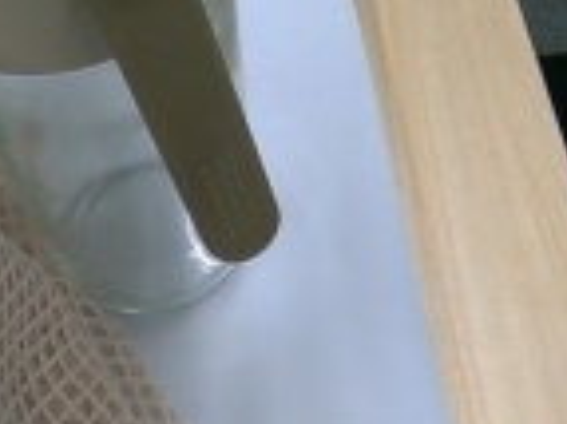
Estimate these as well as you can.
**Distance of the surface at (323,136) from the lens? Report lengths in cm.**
27.5 centimetres.

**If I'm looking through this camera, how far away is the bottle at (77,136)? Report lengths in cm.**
16.3 centimetres.

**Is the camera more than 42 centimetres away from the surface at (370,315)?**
No.

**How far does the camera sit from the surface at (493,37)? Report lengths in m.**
0.310 metres.

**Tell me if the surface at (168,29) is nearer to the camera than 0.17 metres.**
Yes.

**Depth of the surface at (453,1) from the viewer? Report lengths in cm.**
31.9 centimetres.

